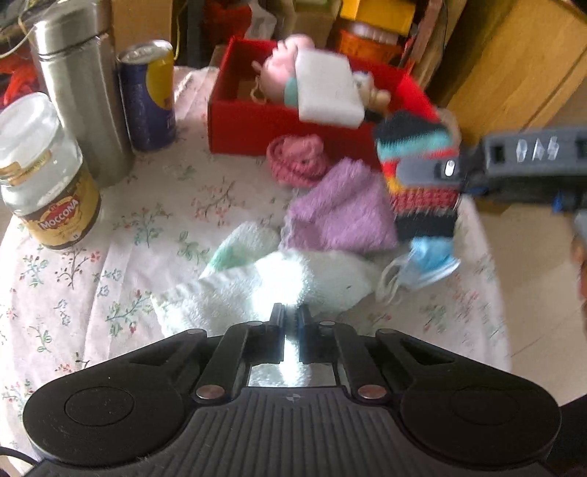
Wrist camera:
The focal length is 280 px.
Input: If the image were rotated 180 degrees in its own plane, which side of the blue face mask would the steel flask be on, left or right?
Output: right
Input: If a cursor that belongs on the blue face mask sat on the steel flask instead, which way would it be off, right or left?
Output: left
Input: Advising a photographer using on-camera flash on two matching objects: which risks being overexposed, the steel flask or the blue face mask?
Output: the steel flask
